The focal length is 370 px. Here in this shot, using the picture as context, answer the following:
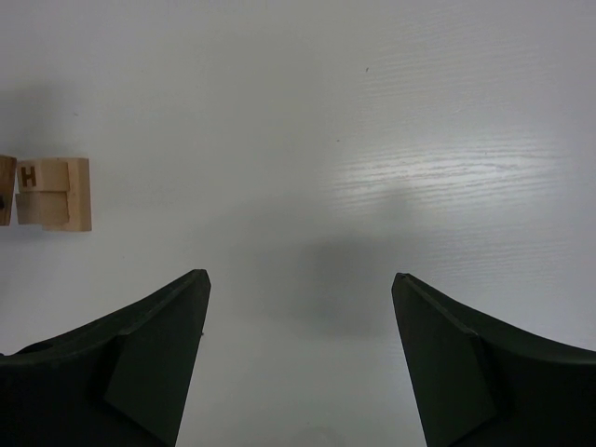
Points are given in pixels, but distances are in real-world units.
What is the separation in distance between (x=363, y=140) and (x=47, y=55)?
33.8 cm

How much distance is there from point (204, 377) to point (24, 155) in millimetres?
305

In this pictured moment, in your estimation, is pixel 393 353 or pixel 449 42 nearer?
pixel 449 42

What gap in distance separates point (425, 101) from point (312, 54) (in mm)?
103

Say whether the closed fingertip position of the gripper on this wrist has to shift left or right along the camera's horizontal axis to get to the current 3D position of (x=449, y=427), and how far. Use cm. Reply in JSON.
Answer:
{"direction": "right", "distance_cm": 3.9}

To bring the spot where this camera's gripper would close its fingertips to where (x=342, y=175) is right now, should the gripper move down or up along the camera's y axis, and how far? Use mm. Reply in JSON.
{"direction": "up", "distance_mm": 66}

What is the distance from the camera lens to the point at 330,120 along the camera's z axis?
31.1 centimetres

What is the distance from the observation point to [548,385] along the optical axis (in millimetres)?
54

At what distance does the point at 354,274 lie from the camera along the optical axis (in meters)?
0.32

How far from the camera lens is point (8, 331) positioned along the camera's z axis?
1.367 ft

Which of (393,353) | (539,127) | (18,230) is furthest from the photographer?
(18,230)

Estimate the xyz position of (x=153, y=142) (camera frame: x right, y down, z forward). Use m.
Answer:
(-0.147, -0.082, 0.352)

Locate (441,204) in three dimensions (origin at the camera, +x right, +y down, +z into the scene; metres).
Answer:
(0.111, -0.019, 0.296)

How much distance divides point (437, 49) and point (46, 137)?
0.39 m

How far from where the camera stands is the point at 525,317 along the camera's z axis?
0.943ft

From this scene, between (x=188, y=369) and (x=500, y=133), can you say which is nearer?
(x=188, y=369)

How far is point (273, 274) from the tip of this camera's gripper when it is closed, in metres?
0.19

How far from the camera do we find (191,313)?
0.12 meters

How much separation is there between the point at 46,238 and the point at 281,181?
0.898 feet

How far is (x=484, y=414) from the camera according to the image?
0.07m

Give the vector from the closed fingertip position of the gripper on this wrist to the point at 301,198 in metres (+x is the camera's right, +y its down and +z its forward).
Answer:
(0.000, -0.047, 0.174)

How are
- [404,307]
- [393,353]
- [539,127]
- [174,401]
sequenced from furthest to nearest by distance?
[393,353], [539,127], [404,307], [174,401]

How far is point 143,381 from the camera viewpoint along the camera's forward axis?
3.51 inches

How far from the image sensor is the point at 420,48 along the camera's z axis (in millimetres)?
290

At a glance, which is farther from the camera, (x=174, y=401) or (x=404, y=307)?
(x=404, y=307)

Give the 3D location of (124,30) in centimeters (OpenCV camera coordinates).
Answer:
(-17.4, -19.1, 35.0)

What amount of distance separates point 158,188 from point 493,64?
30.9 cm
